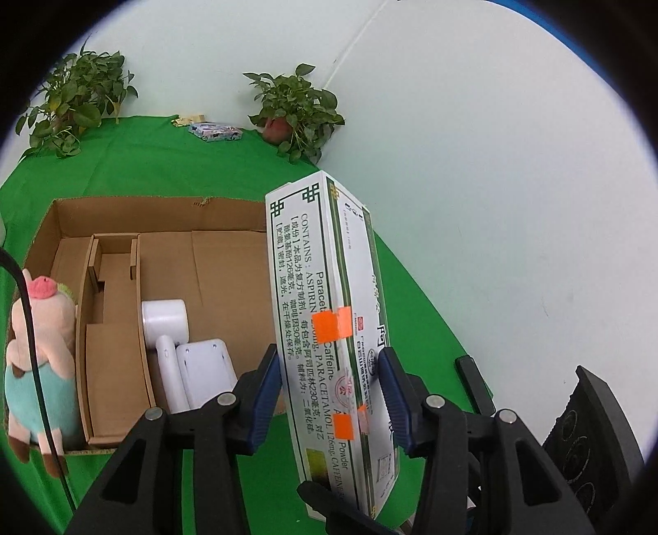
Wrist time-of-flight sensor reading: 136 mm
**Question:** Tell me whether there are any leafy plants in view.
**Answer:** Yes, there are leafy green plants at the back of the table.

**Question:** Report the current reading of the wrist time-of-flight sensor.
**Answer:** The wrist time-of-flight sensor reads 136 mm.

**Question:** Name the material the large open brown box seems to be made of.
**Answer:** Cardboard

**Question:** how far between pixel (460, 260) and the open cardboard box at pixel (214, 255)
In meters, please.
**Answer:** 0.585

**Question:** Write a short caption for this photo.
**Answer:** Robot gripper holding a medicine box over a green table

